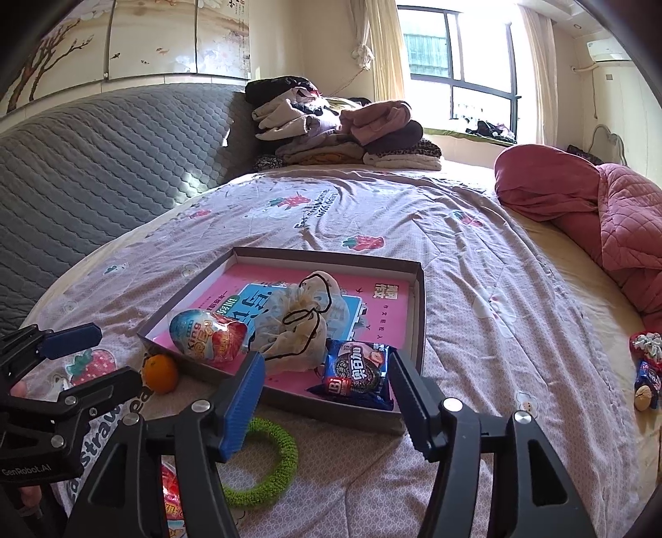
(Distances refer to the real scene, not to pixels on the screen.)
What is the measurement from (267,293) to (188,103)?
1.109 metres

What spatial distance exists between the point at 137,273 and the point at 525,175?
103.7 centimetres

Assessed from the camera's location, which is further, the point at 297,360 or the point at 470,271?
the point at 470,271

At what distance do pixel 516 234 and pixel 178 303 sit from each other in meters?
0.612

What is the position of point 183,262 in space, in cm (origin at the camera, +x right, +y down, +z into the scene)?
(-27.8, -5.1, 42.9)

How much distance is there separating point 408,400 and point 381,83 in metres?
2.790

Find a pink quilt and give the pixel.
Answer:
(612, 206)

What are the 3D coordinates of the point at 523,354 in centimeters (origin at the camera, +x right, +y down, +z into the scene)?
(21.5, 7.1, 21.3)

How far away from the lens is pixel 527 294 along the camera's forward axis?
0.969 feet

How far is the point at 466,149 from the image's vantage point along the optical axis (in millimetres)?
2139

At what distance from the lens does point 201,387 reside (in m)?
0.216

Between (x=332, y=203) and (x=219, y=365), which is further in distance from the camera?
(x=332, y=203)

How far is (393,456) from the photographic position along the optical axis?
6.22 inches

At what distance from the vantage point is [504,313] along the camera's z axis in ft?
0.891

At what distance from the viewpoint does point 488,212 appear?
52.4 cm

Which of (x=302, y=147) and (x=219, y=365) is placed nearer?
(x=219, y=365)

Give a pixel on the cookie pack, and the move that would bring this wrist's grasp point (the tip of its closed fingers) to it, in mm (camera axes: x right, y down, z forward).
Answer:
(355, 370), offset (21, 29, 67)

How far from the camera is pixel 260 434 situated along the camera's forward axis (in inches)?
6.49

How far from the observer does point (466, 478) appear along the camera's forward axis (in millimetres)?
44
